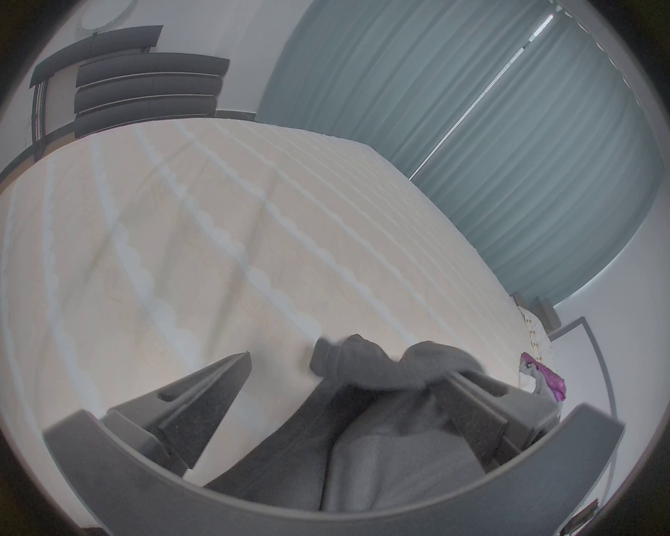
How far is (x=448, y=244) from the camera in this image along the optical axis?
541 millimetres

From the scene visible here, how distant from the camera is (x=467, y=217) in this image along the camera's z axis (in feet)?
3.59

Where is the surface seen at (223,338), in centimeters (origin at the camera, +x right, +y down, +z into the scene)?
(-7.4, 4.7, 10.4)

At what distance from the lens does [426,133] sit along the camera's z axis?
37.52 inches

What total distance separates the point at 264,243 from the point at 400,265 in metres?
0.21

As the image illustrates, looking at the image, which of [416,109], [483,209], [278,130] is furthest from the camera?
[483,209]

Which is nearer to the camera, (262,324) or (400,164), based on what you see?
(262,324)

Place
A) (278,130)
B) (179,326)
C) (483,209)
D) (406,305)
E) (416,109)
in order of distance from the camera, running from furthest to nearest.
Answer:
(483,209) > (416,109) > (278,130) > (406,305) > (179,326)

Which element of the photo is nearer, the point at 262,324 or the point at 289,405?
the point at 289,405

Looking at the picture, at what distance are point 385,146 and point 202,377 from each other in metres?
1.48

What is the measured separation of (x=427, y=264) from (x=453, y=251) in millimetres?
291

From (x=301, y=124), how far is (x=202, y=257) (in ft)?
5.68

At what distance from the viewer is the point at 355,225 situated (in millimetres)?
273

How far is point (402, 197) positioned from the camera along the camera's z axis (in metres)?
0.56

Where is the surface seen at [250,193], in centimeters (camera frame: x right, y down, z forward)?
(-10.0, -8.8, 19.4)

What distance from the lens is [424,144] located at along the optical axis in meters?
1.00

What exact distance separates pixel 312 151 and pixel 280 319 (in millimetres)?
416

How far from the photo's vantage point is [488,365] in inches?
10.45

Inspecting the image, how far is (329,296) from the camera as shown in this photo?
0.560 feet

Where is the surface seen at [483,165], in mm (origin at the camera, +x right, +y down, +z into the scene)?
(979, -673, 874)

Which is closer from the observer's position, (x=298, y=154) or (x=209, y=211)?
(x=209, y=211)

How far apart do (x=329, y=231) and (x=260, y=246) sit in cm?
9.6

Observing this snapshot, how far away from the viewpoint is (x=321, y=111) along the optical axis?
118.1 centimetres
